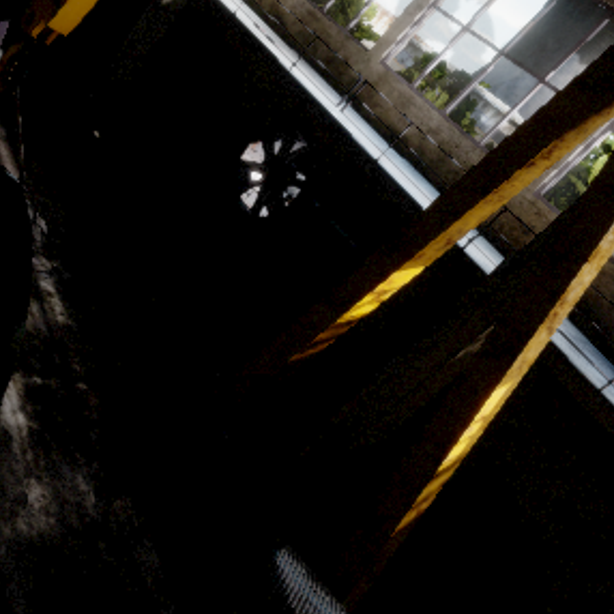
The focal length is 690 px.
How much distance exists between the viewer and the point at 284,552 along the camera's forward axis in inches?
216

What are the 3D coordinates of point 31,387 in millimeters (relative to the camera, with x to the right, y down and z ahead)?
(-3215, 939, 7565)

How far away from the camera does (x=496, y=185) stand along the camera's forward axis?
21.5ft

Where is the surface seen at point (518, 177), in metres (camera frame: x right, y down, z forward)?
(1.76, -1.17, 6.53)

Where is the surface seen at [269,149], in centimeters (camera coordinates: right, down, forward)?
(-89, -337, 1450)

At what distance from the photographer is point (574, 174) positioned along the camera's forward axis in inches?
1097

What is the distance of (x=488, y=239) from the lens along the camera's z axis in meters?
11.4

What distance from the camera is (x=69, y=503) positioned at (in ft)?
22.5

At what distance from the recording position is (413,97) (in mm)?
12635

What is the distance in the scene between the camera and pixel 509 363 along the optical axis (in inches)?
252

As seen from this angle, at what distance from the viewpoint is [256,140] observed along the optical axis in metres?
14.7

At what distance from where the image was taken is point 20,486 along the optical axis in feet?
21.4
